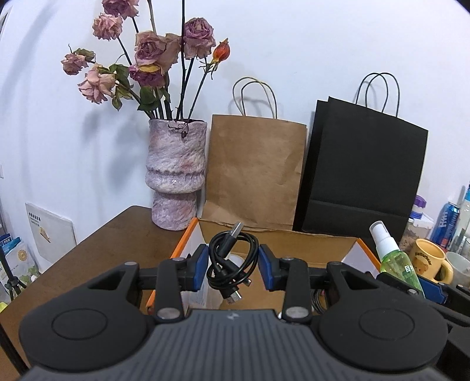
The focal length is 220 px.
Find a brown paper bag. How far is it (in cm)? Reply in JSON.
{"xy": [255, 155], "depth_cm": 44.5}
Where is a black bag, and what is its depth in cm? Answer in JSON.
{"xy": [363, 168], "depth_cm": 36.9}
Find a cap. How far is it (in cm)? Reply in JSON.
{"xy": [385, 243], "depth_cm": 16.8}
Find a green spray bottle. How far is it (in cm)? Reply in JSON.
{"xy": [395, 261], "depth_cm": 14.8}
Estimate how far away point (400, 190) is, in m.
0.361
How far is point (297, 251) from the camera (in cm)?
40.6
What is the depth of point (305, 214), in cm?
41.3
